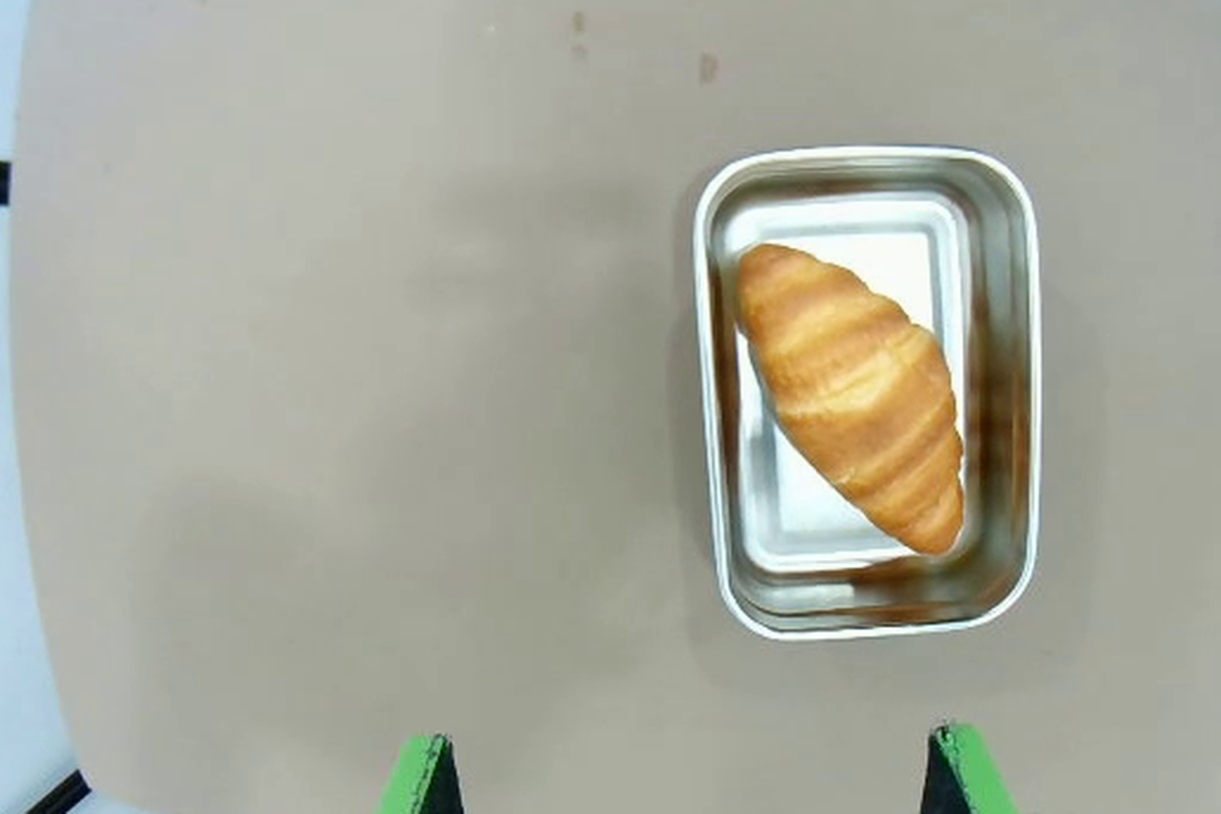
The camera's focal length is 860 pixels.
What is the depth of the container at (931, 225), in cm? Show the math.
True size ≈ 19.7 cm
Opposite edges: (859, 149), (887, 633)
Apparent size = sqrt((887 - 859)^2 + (633 - 149)^2) = 485 px
Distance = focal length * true size / apparent size = 860 * 19.7 / 485 = 34.9 cm
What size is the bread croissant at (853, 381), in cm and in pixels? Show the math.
True size ≈ 12.7 cm
Opposite edges: (738, 266), (962, 490)
Apparent size = sqrt((962 - 738)^2 + (490 - 266)^2) = 317 px
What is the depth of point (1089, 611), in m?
0.38
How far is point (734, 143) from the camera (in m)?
0.33
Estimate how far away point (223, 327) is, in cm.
36.2
